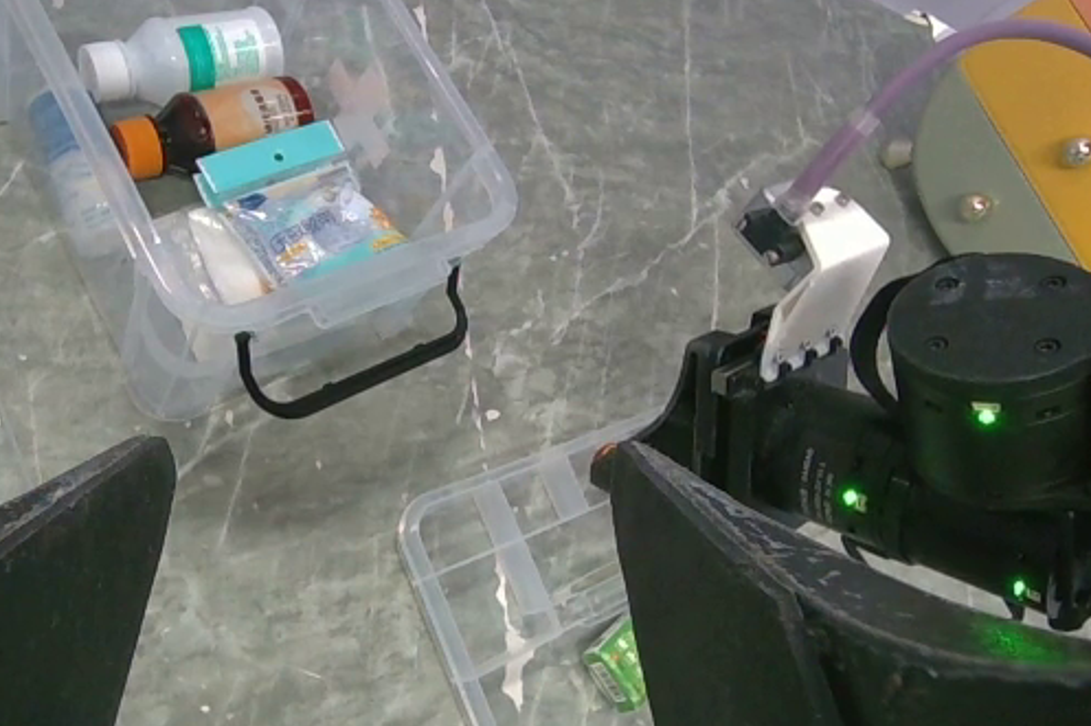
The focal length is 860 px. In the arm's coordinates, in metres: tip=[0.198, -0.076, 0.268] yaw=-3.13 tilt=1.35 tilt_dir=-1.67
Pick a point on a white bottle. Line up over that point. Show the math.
White bottle: pixel (174, 53)
Spot straight below the gripper: (172, 644)
Offset right in the picture ≈ -0.045 m
Offset up in the picture ≈ 0.277 m
Picture right, in the arm's axes = (cos(yaw), sin(yaw)) = (cos(-3.13), sin(-3.13)) = (-1.000, -0.012)
Picture up, in the arm's axes = (-sin(yaw), cos(yaw)) = (0.012, -1.000)
Move = offset right × picture right + offset up × picture up = -0.045 × (-1.000, -0.012) + 0.277 × (0.012, -1.000) = (0.048, -0.276) m
New position = tip + move = (0.198, -0.076) + (0.048, -0.276) = (0.246, -0.352) m
Length of the move = √(0.048² + (-0.276)²) = 0.280 m
Already lined up (within 0.02 m)? 0.280 ≥ 0.02, so no
